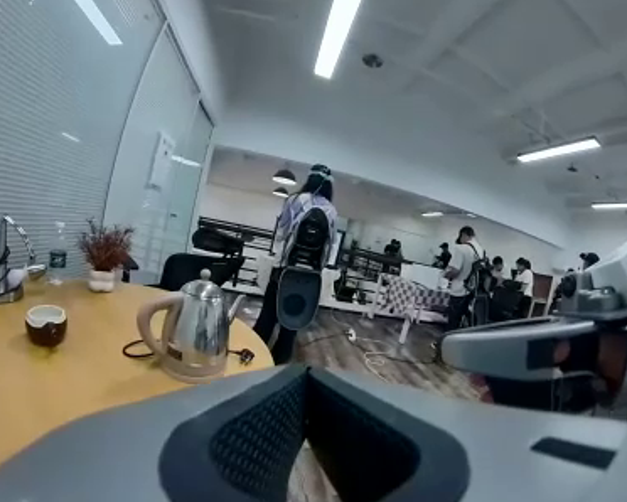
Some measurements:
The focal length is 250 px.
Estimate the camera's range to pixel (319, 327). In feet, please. 9.8
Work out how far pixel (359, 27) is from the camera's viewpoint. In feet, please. 7.9
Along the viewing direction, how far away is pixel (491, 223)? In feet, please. 14.2
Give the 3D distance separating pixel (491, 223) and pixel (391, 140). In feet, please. 8.4
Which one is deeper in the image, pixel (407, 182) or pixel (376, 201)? pixel (376, 201)
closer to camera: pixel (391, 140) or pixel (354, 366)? pixel (354, 366)
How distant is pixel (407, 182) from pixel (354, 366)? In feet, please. 9.5
